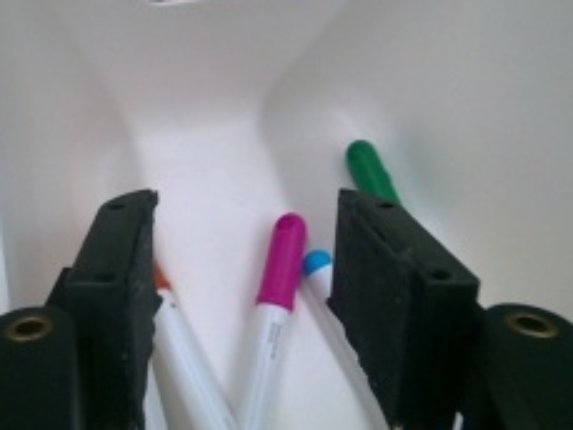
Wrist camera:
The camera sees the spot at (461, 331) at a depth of 7.7 centimeters.
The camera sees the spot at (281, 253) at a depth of 25.2 centimeters.
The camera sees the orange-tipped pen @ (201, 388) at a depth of 22.7 centimeters.
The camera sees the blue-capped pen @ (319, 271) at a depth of 25.8 centimeters.
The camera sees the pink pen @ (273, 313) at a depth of 24.5 centimeters.
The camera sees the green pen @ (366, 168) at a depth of 27.7 centimeters.
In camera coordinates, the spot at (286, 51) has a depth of 25.8 centimeters.
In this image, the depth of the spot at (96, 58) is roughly 21.5 centimeters.
